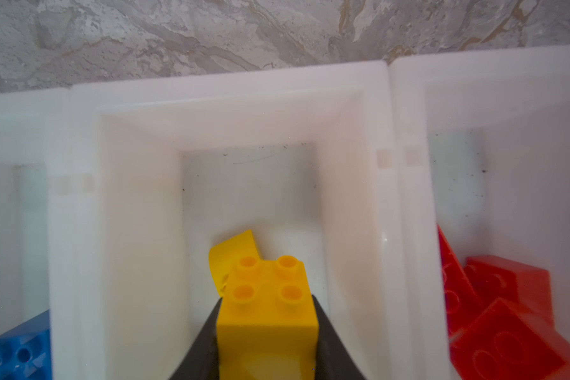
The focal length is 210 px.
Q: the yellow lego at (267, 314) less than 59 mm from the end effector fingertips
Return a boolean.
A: true
